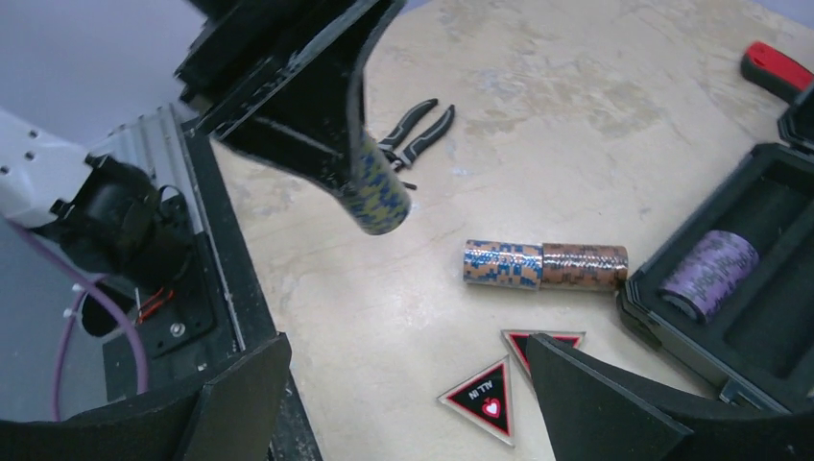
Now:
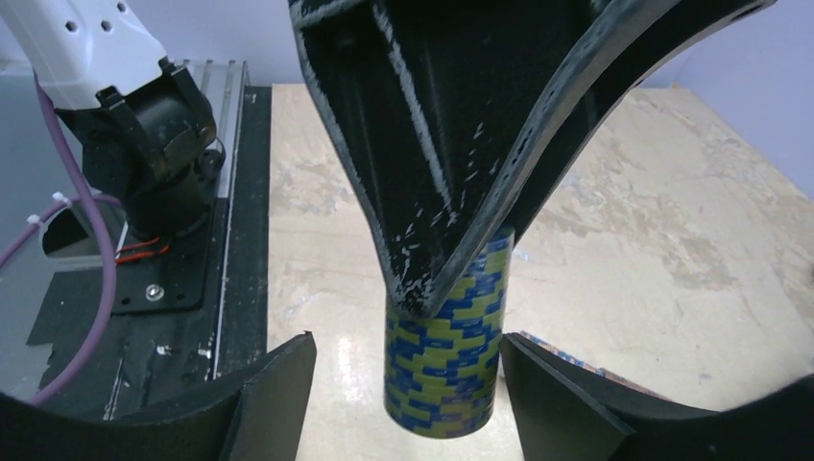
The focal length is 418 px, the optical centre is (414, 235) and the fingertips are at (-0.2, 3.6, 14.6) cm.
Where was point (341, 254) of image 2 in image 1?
[309, 238]
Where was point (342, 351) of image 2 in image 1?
[335, 314]
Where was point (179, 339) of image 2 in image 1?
[211, 355]
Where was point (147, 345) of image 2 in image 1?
[190, 369]
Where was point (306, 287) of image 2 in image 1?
[291, 276]
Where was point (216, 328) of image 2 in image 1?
[236, 336]
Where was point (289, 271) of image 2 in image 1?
[273, 269]
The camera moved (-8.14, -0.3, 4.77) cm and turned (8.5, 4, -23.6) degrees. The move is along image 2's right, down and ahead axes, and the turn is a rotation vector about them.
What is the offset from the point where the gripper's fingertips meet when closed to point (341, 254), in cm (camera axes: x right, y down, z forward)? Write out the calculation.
In image 1: (309, 238)
Lens distortion: small
With the camera's turn undone = (309, 238) rotated by (-8.5, -4, 23.6) degrees = (273, 250)
Shift in x = 273 - 341 = -68 px
Pixels from centre = 273 - 414 = -141 px
Depth = (focal length * move right - pixels from centre * move ahead) / shift = (418 * (-8.14) - (-141) * 4.77) / (-68) = (-3402.52 - (-672.57)) / (-68) = -2729.95 / (-68) = 40.1 cm
Right of the camera = (x - centre x) * depth / focal length = (341 - 414) * 40.1 / 418 = -7.0 cm
Down from the camera = (y - centre y) * depth / focal length = (254 - 235) * 40.1 / 418 = 1.8 cm
From the fingertips = (right, down, depth) - fingertips = (-7.0, 1.8, 40.1) - (-0.2, 3.6, 14.6) = (-6.8, -1.8, 25.5) cm
Between the fingers? no
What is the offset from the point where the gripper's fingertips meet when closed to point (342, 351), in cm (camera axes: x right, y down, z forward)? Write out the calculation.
In image 1: (335, 314)
Lens distortion: small
With the camera's turn undone = (335, 314) rotated by (-8.5, -4, 23.6) degrees = (262, 334)
Shift in x = 262 - 342 = -80 px
Pixels from centre = 262 - 414 = -152 px
Depth = (focal length * move right - pixels from centre * move ahead) / shift = (418 * (-8.14) - (-152) * 4.77) / (-80) = (-3402.52 - (-725.04)) / (-80) = -2677.48 / (-80) = 33.5 cm
Right of the camera = (x - centre x) * depth / focal length = (342 - 414) * 33.5 / 418 = -5.8 cm
Down from the camera = (y - centre y) * depth / focal length = (351 - 235) * 33.5 / 418 = 9.3 cm
From the fingertips = (right, down, depth) - fingertips = (-5.8, 9.3, 33.5) - (-0.2, 3.6, 14.6) = (-5.6, 5.7, 18.9) cm
Between the fingers? no
